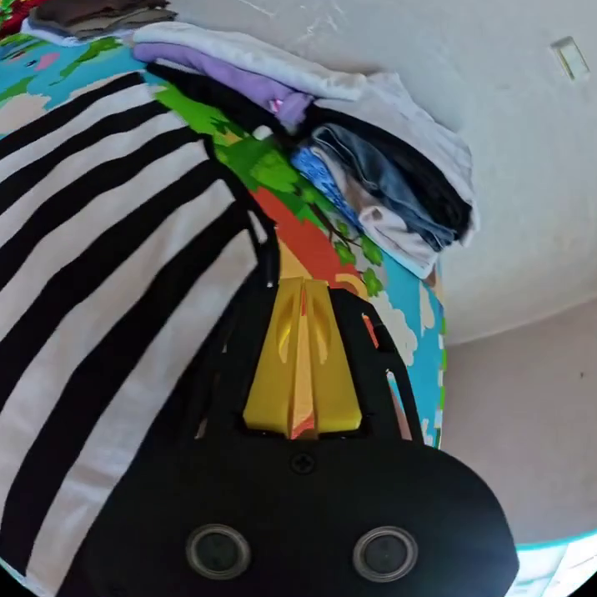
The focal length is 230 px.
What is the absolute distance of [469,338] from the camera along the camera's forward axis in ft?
3.99

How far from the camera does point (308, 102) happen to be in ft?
0.92

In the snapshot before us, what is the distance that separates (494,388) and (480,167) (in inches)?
45.56

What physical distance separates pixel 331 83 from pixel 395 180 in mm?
181

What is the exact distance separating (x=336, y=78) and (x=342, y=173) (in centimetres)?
16.1

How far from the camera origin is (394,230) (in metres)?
0.36

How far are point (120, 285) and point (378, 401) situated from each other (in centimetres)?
19.0

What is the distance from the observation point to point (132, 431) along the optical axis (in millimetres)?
126

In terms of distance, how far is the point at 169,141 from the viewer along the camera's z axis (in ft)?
0.70

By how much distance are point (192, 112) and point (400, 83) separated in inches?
17.60

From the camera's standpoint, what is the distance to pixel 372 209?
32.5 centimetres

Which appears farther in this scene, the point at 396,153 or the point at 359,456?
the point at 396,153

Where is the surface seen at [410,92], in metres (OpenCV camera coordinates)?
(0.274, -0.498, 0.392)

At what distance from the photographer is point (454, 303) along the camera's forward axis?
101.6 cm

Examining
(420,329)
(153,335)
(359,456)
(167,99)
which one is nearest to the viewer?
(359,456)

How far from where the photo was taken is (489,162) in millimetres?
449

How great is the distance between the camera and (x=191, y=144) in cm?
22.9

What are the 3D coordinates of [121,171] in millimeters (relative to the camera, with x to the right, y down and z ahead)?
(-179, -123, 173)

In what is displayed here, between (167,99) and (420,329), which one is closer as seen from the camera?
(167,99)

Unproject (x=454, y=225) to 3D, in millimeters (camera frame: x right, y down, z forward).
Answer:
(249, -113, 314)

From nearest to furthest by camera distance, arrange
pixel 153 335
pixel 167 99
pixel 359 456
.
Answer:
pixel 359 456
pixel 153 335
pixel 167 99

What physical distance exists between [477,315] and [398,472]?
4.414ft

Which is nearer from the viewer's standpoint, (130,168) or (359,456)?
(359,456)
